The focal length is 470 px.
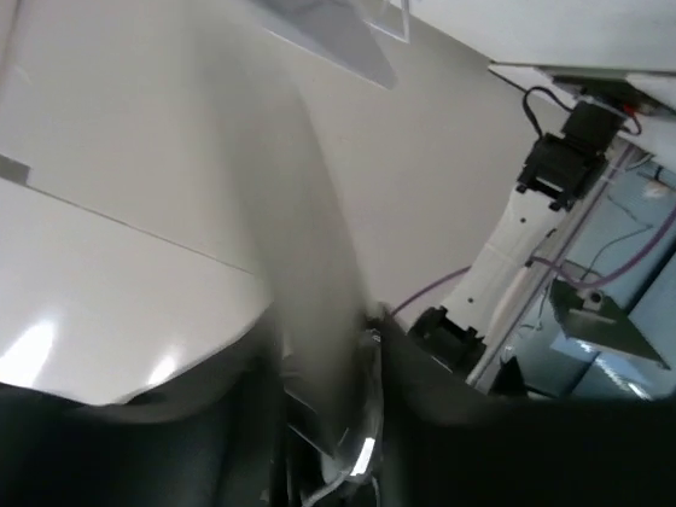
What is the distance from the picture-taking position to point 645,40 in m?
0.35

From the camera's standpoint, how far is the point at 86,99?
820 mm

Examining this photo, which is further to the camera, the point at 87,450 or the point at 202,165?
the point at 202,165

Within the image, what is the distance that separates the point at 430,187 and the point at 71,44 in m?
0.68

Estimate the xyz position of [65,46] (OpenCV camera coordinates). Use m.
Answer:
(-0.452, -0.344, 0.791)

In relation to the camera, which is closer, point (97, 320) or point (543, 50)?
point (543, 50)

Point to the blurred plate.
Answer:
(315, 261)

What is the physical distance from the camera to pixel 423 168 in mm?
924

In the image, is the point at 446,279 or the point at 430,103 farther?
the point at 446,279

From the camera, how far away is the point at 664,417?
32 mm

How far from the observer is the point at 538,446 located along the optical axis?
31 millimetres

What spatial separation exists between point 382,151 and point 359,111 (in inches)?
3.40

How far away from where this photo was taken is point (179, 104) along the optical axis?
2.758 ft

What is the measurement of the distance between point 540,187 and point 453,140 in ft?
1.19

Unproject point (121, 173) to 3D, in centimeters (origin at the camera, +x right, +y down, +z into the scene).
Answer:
(-39.2, -14.6, 86.5)

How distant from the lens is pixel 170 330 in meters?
0.97

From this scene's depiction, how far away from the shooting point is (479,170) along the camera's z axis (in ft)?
3.07

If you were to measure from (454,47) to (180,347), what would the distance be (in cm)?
79.3
